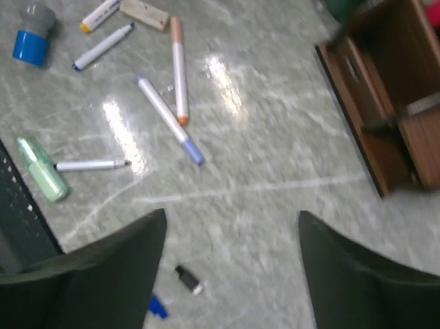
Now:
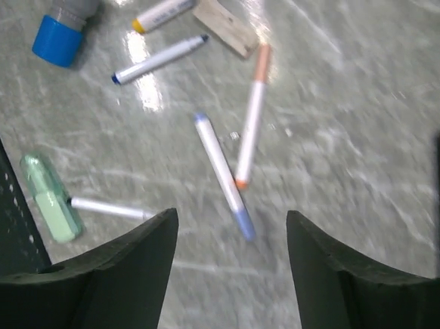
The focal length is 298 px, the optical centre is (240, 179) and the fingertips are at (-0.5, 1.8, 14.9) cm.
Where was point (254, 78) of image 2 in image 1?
[172, 42]
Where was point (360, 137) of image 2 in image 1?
[261, 66]
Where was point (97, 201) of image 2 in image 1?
[77, 162]
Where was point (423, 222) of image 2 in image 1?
[332, 119]
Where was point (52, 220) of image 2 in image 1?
[44, 183]
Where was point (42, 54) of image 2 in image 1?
[20, 56]
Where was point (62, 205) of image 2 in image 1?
[50, 171]
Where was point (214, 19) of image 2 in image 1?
[135, 9]
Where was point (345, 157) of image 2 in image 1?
[256, 83]
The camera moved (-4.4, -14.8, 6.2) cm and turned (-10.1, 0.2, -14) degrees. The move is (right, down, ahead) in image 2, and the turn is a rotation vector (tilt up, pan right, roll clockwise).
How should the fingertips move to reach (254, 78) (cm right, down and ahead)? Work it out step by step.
Match in image 1: (172, 42)
Lens distortion: small
With the camera's turn undone = (172, 42) rotated by (10.1, -0.2, 14) degrees = (209, -42)
Disparity in y = -42 - 78 = -120 px
Pixels from centre = -42 - 179 = -221 px
Depth = (focal length * move down - pixels from centre * move ahead) / disparity = (298 * (-14.8) - (-221) * 6.2) / (-120) = (-4410.4 - (-1370.2)) / (-120) = -3040.2 / (-120) = 25.3 cm
Right of the camera = (x - centre x) * depth / focal length = (254 - 240) * 25.3 / 298 = 1.2 cm
Down from the camera = (y - centre y) * depth / focal length = (78 - 179) * 25.3 / 298 = -8.6 cm
From the fingertips = (right, down, depth) - fingertips = (1.2, -8.6, 25.3) - (-0.5, 1.8, 14.9) = (1.7, -10.4, 10.4) cm
Between the fingers? no
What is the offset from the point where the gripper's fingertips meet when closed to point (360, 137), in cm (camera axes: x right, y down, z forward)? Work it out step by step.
Match in image 1: (261, 66)
Lens distortion: small
With the camera's turn undone = (261, 66) rotated by (10.1, -0.2, 14) degrees = (298, 11)
Disparity in y = 11 - 137 = -126 px
Pixels from centre = 11 - 179 = -168 px
Depth = (focal length * move down - pixels from centre * move ahead) / disparity = (298 * (-14.8) - (-168) * 6.2) / (-126) = (-4410.4 - (-1041.6)) / (-126) = -3368.8 / (-126) = 26.7 cm
Right of the camera = (x - centre x) * depth / focal length = (360 - 240) * 26.7 / 298 = 10.8 cm
Down from the camera = (y - centre y) * depth / focal length = (137 - 179) * 26.7 / 298 = -3.8 cm
From the fingertips = (right, down, depth) - fingertips = (10.8, -3.8, 26.7) - (-0.5, 1.8, 14.9) = (11.3, -5.6, 11.8) cm
Between the fingers? no
